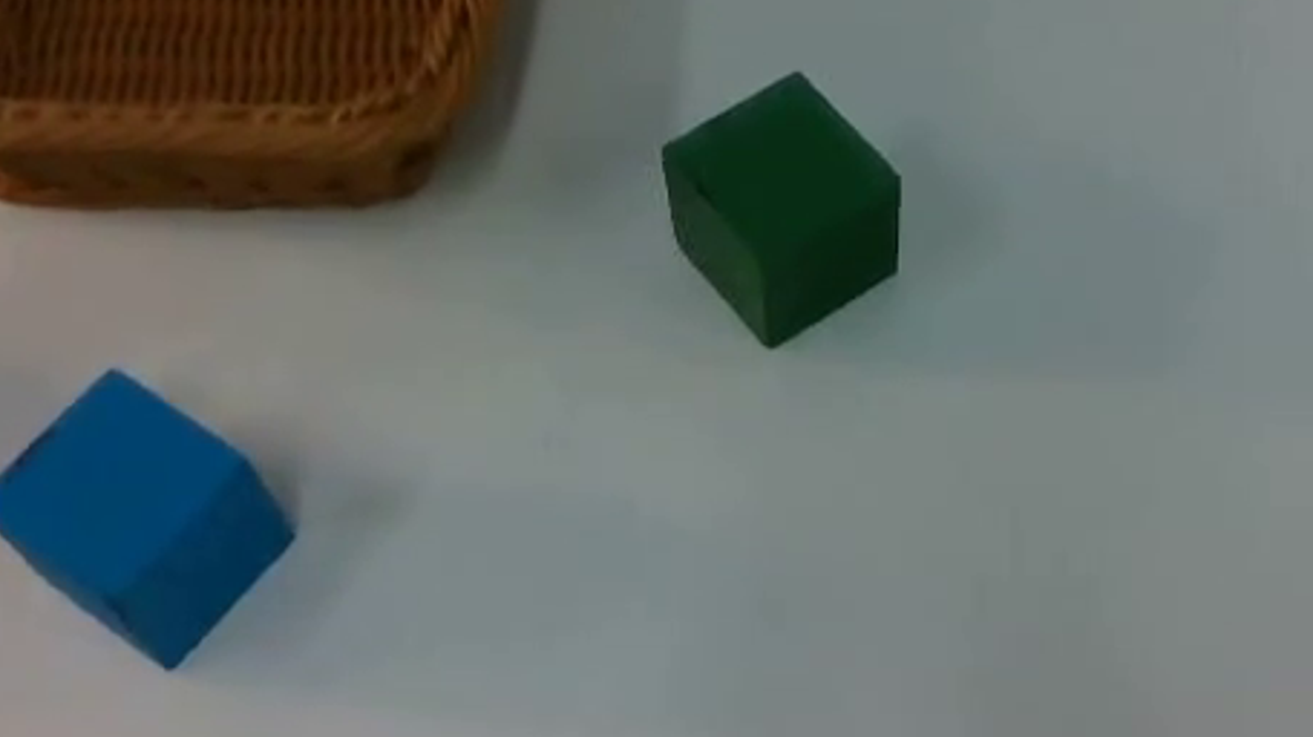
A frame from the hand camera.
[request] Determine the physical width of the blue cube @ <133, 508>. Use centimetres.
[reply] Looks like 6.5 cm.
